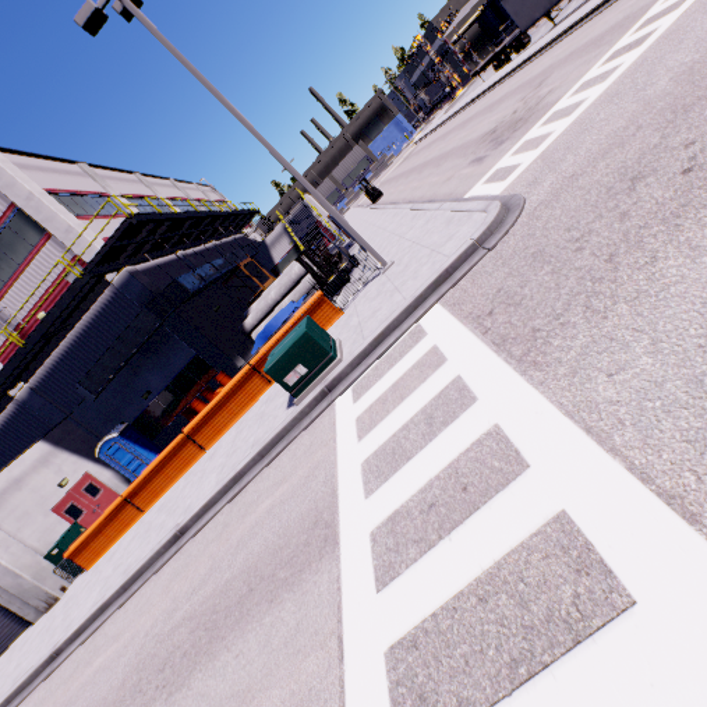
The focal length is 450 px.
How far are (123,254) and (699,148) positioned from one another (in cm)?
2101

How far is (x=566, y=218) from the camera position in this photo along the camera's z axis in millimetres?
6879

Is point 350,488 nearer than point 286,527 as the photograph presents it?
Yes

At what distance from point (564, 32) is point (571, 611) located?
27032 mm

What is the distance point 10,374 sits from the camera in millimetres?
18804

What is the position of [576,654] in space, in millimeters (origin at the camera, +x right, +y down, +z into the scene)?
(1290, 1740, 2639)

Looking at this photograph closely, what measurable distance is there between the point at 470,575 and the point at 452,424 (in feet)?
6.39

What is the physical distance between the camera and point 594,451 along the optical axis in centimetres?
352

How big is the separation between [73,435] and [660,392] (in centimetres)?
2519

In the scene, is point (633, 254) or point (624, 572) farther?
point (633, 254)

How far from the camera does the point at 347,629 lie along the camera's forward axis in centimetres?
423

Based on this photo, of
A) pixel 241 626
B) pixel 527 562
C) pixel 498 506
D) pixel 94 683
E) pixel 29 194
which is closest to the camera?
pixel 527 562

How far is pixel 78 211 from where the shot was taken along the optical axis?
22134 millimetres

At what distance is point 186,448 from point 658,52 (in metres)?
16.1

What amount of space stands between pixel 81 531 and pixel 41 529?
1.70 metres

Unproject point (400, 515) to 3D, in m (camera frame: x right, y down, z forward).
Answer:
(0.51, 1.73, 4.83)

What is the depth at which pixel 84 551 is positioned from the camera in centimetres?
1581

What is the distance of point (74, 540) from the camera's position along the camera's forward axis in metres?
17.2

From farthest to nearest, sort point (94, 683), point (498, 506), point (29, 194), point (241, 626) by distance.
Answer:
point (29, 194)
point (94, 683)
point (241, 626)
point (498, 506)

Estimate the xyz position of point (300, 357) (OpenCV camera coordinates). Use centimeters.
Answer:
(-117, 8, 986)

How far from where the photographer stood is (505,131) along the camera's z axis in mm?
15904

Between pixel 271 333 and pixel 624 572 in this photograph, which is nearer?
pixel 624 572

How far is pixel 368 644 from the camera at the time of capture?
12.8ft
